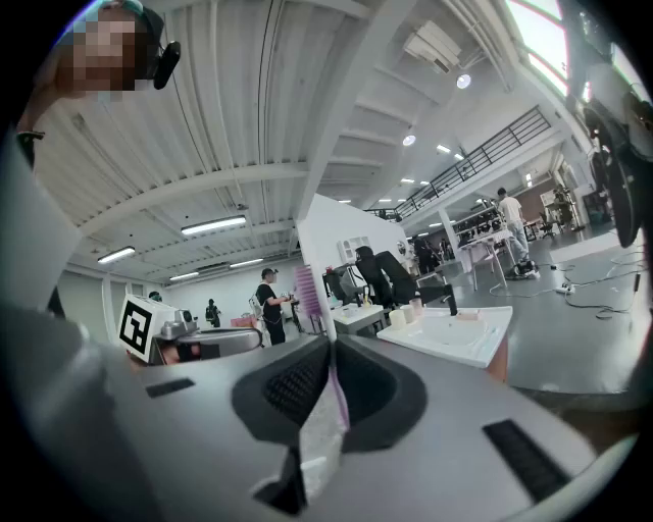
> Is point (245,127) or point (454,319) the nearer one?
point (454,319)
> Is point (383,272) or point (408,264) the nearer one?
point (383,272)
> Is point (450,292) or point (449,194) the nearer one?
point (450,292)
